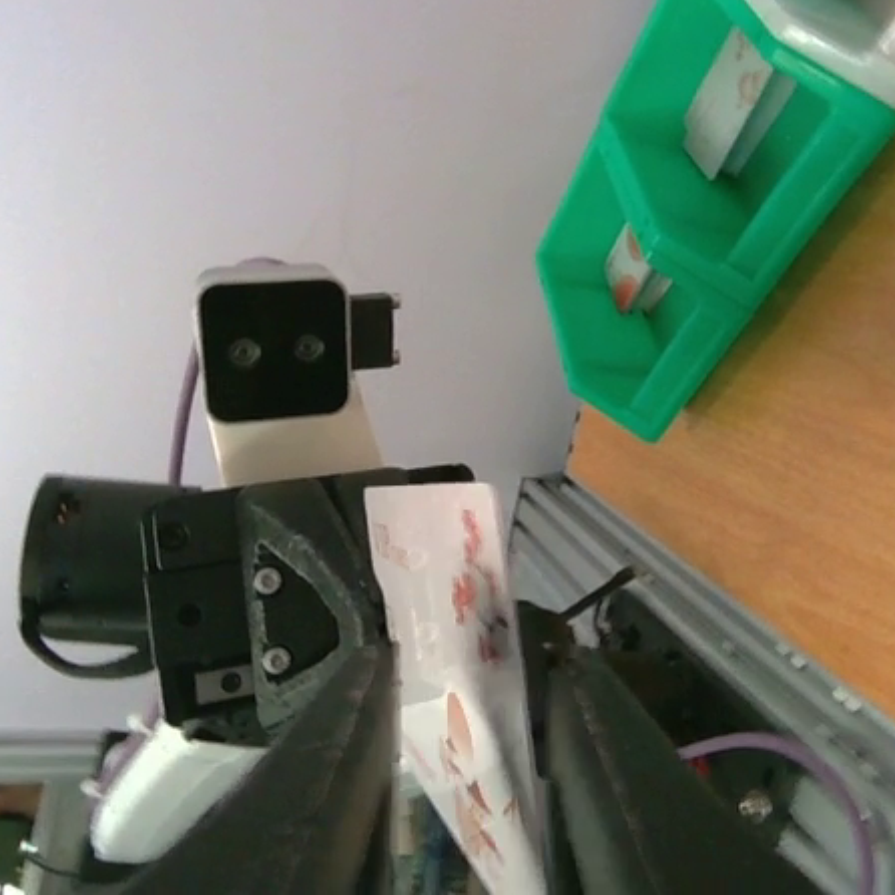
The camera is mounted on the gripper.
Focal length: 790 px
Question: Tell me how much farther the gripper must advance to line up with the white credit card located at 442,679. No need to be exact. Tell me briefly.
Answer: Estimated 0.02 m.

